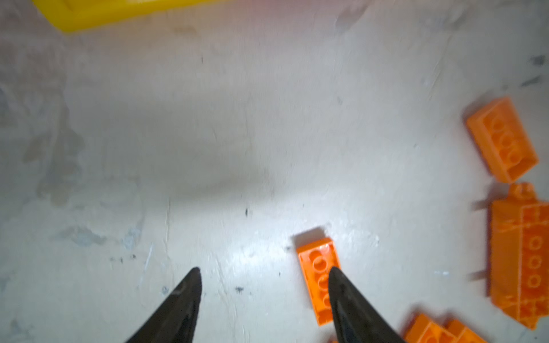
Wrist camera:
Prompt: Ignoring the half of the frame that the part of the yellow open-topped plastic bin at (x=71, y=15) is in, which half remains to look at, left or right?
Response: right

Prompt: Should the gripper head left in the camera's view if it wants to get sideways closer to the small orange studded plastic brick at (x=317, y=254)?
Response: no

